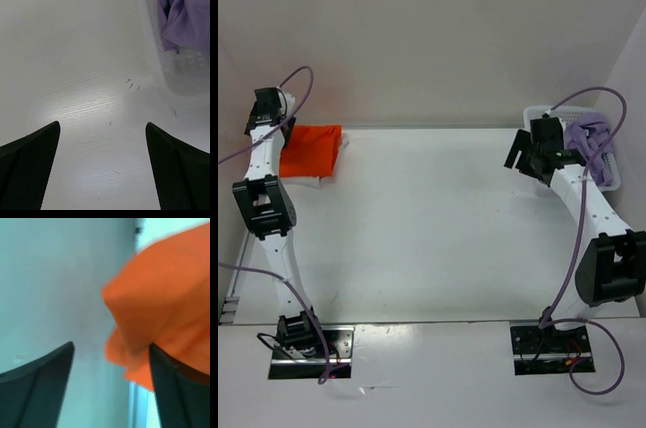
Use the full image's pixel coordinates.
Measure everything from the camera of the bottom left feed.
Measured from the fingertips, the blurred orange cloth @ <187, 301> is seven centimetres away.
